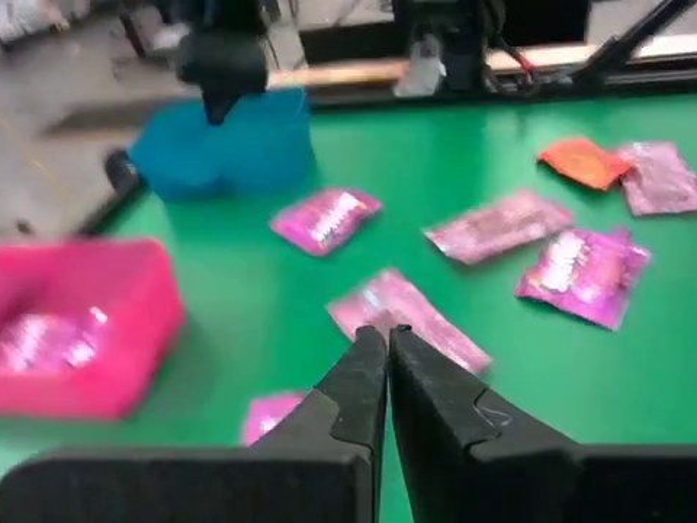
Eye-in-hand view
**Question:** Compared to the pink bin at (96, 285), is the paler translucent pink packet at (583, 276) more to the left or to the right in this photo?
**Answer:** right

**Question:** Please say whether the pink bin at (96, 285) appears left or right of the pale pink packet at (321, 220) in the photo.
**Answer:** left

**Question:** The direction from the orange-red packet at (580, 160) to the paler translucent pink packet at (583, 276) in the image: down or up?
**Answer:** down

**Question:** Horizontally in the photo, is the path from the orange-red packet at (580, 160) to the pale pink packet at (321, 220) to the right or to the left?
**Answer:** left

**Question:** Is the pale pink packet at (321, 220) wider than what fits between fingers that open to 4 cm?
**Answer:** Yep

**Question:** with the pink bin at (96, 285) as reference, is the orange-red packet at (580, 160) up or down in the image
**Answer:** up

